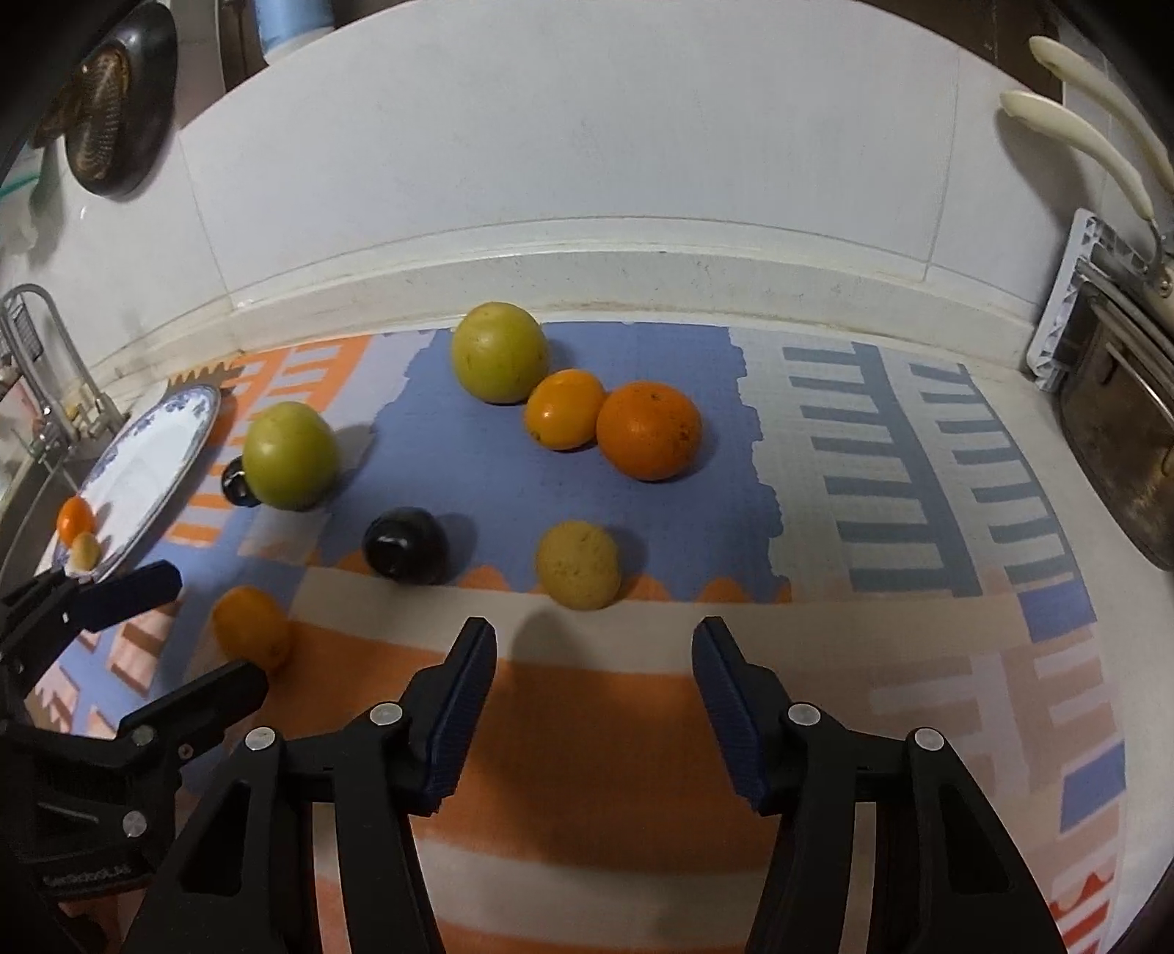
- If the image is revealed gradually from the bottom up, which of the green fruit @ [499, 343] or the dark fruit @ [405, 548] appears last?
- The green fruit.
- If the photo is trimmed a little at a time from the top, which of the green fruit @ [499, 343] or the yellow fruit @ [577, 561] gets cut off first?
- The green fruit.
